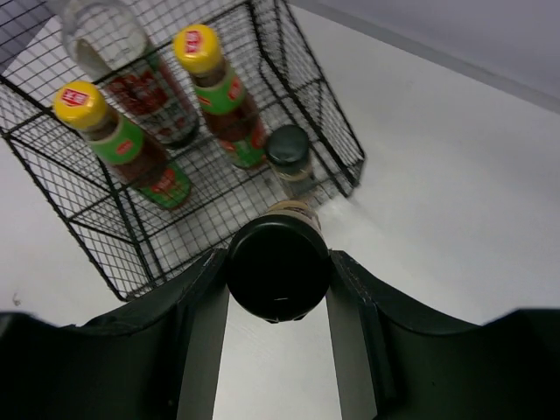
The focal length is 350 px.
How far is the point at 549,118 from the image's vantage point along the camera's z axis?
1.363 feet

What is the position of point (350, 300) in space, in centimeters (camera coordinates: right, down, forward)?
(2.1, 2.6, 9.7)

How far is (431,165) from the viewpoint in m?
0.417

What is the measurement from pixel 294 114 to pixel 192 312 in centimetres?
40.2

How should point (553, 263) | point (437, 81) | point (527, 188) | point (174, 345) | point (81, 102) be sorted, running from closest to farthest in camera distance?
point (174, 345), point (81, 102), point (553, 263), point (527, 188), point (437, 81)

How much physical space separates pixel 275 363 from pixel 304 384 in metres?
0.037

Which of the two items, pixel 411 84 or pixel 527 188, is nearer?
pixel 527 188

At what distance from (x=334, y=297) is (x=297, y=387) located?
28.9 centimetres

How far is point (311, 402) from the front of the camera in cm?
36.1

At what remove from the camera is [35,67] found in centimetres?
54.2

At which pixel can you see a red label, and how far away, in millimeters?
(145, 88), 310 millimeters

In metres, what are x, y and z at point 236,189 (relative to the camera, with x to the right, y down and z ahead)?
(-0.051, -0.024, 0.438)

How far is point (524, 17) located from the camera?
1.245ft

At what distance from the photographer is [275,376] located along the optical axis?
0.373 meters

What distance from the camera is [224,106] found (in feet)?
0.927

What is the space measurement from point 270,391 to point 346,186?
0.248 metres

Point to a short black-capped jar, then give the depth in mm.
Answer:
(277,269), 126 mm

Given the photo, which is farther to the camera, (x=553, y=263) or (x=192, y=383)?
(x=553, y=263)

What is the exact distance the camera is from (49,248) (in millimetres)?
450

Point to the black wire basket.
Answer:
(347, 131)
